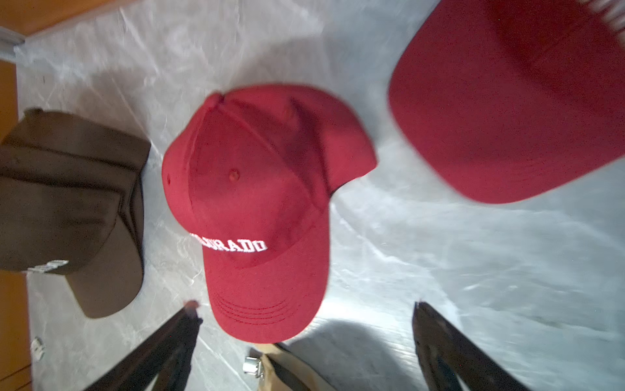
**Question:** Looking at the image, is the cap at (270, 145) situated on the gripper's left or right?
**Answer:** left

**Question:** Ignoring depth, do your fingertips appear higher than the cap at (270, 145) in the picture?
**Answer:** no

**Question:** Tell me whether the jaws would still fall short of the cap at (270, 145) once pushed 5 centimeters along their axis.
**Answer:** yes

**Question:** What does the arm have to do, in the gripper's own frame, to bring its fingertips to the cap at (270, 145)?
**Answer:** left: 2.6 centimeters, then up: 4.5 centimeters, then forward: 9.0 centimeters

